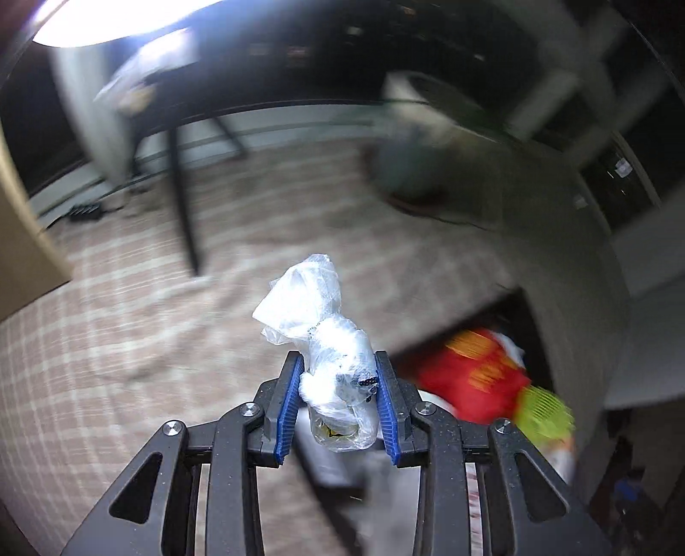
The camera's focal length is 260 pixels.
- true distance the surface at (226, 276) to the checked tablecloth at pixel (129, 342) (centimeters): 13
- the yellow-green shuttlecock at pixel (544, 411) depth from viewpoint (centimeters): 16
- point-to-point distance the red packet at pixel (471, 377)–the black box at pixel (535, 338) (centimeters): 15
